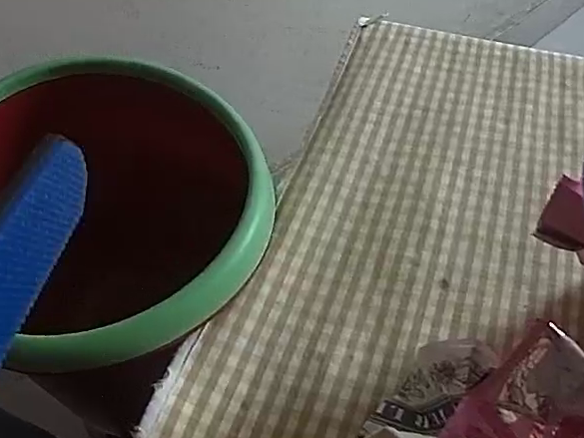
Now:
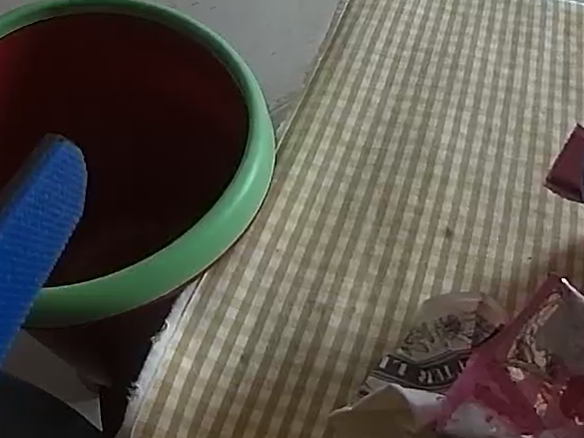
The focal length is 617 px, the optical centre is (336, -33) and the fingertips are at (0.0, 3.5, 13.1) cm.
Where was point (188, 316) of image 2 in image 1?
[190, 364]
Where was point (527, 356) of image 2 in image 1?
[518, 398]
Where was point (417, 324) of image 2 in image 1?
[413, 371]
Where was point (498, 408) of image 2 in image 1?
out of view
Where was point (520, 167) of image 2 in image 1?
[515, 218]
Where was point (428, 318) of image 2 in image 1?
[423, 364]
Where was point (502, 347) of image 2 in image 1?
[493, 390]
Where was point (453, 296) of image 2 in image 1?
[449, 343]
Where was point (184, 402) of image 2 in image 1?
out of view
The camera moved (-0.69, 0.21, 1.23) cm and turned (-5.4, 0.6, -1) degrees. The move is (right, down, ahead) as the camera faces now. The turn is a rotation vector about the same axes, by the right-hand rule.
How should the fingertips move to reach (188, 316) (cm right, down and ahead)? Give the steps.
Same point in image 1: (190, 364)
Lens distortion: too large to triangulate
Depth ~ 26.0 cm
Right of the camera ~ -7.3 cm
Down from the camera ~ 17.1 cm
From the fingertips = (right, down, depth) - fingertips = (-7.3, 17.1, 26.0) - (0.0, 3.5, 13.1) = (-7.3, 13.6, 12.9) cm
Is that point where the fingertips would close? no
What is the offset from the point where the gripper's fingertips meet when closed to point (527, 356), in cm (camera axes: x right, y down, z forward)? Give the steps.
Same point in image 1: (518, 398)
Lens distortion: too large to triangulate
Depth ~ 19.9 cm
Right of the camera ~ 7.5 cm
Down from the camera ~ 15.4 cm
From the fingertips = (right, down, depth) - fingertips = (7.5, 15.4, 19.9) - (0.0, 3.5, 13.1) = (7.5, 11.9, 6.8) cm
Is that point where the fingertips would close? no
